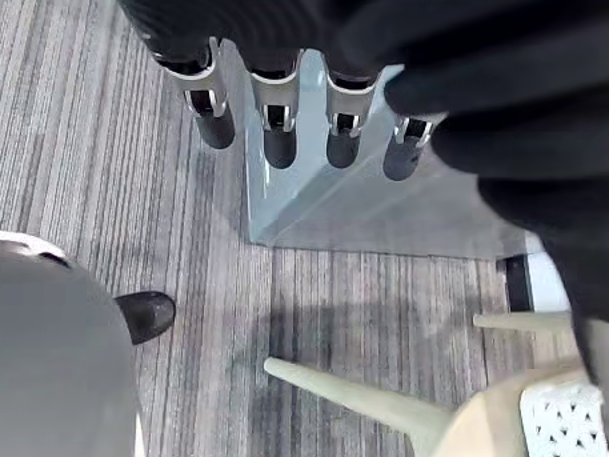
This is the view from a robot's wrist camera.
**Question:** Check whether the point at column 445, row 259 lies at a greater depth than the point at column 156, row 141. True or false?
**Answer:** True

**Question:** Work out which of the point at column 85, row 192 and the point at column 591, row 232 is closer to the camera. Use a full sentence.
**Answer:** Of the point at column 85, row 192 and the point at column 591, row 232, the shallower in depth is the point at column 591, row 232.

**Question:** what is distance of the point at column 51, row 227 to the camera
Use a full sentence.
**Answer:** The camera's distance to the point at column 51, row 227 comes out to 22.1 inches.

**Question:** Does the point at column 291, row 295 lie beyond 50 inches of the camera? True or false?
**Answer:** False

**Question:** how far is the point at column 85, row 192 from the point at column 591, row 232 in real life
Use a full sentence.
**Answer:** Between the point at column 591, row 232 and the point at column 85, row 192, the distance is 24.5 inches.

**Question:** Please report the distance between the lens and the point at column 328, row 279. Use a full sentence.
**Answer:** The point at column 328, row 279 has a depth from the camera of 25.9 inches.

